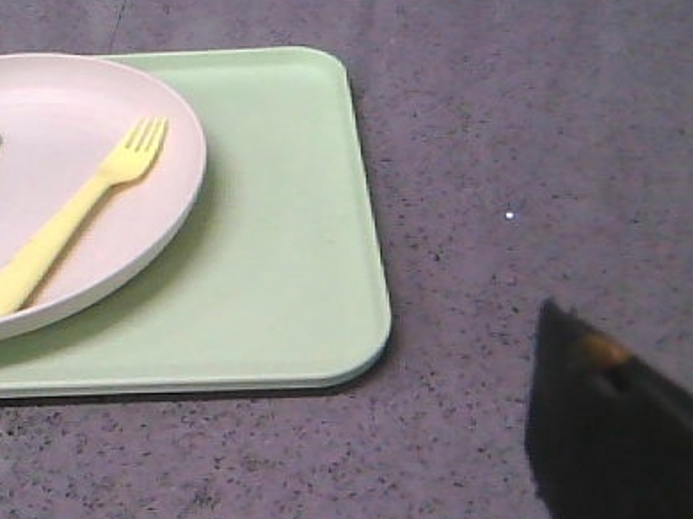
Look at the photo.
the light-green tray at (265, 294) less than 5 inches from the end effector fingertips
Answer: No
Operator question: is the plate at (61, 111) to the gripper's left in this view?
Answer: Yes
Along the gripper's pointing direction, how far is the fingertip plane from the plate at (61, 111)? Reply in plain English.
Answer: Projected onto the approach axis, the distance from the fingertips to the plate at (61, 111) comes to 15.6 inches.
